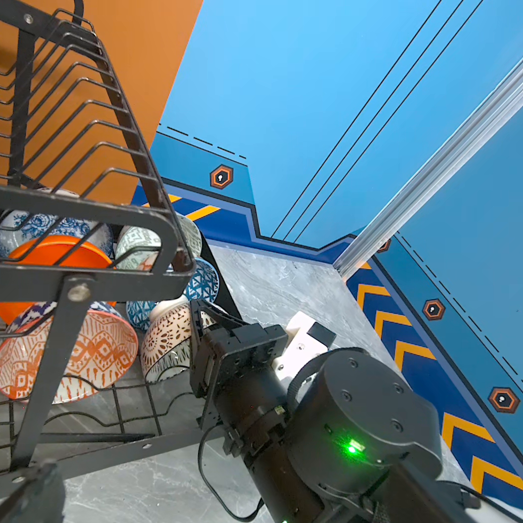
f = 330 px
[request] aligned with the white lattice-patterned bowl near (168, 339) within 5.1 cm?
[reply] No
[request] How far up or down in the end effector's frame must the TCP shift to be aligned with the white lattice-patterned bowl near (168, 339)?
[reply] 9.7 cm down
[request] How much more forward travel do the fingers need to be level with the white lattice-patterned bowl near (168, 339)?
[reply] 21.0 cm
